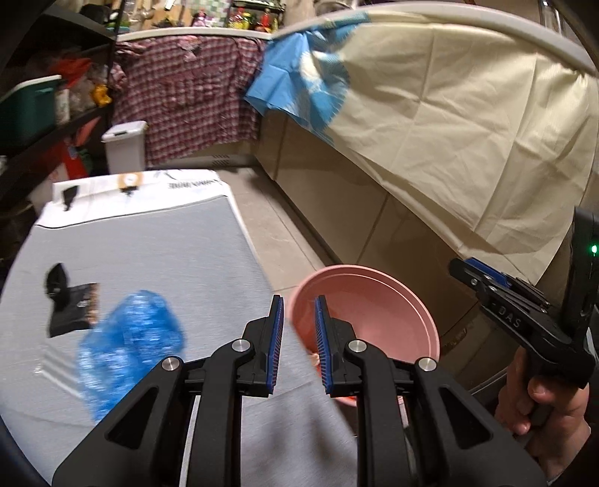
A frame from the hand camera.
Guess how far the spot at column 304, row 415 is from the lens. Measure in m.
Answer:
0.161m.
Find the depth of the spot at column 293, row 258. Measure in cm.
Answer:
80.6cm.
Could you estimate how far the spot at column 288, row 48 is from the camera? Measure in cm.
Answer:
64.7cm.
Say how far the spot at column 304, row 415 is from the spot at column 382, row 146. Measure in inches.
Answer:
17.7in.
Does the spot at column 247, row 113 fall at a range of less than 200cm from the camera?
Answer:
Yes.
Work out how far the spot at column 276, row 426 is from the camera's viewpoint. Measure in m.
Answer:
0.153m.
